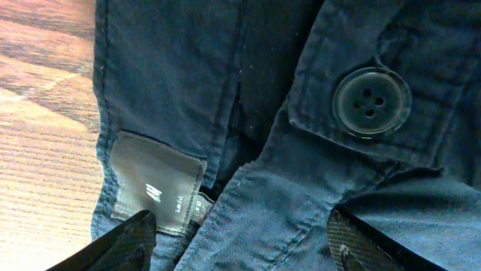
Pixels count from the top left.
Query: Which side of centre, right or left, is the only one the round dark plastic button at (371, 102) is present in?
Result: right
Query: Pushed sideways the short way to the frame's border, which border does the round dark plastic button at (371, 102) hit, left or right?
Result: right
